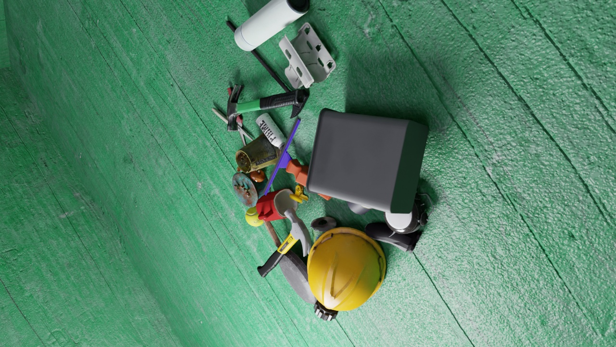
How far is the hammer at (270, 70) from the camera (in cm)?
115.4
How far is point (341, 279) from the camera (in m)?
1.058
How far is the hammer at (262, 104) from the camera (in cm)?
116.2
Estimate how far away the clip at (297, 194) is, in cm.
125.7
